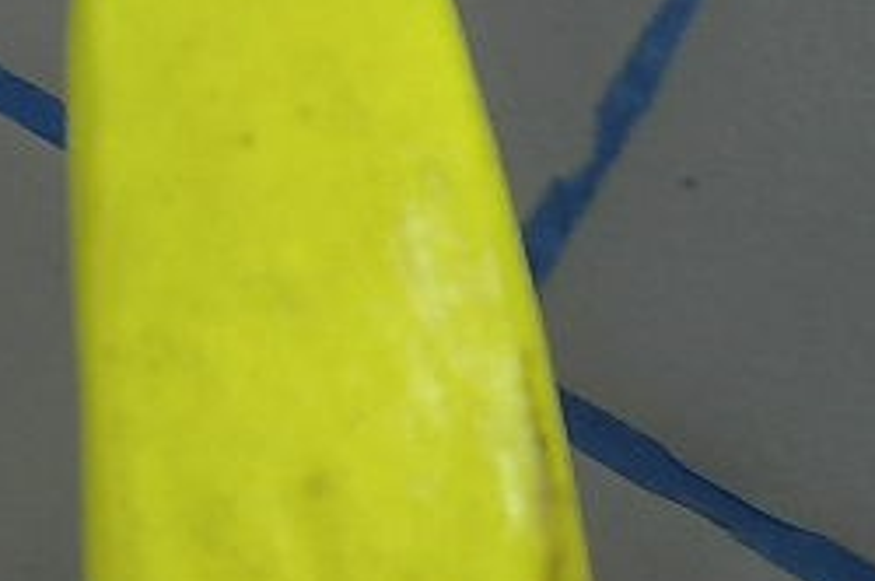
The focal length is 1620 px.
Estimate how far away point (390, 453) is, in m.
0.125
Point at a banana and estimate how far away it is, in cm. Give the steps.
Pixel: (334, 558)
Endpoints: (84, 485), (560, 430)
Size in pixels = sqrt((560 - 84)^2 + (485 - 430)^2) = 479 px
Real size: about 3.9 cm
Depth = focal length * real size / size in pixels = 1620 * 3.9 / 479 = 13.2 cm
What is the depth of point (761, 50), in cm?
35.2
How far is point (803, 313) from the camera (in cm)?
33.9
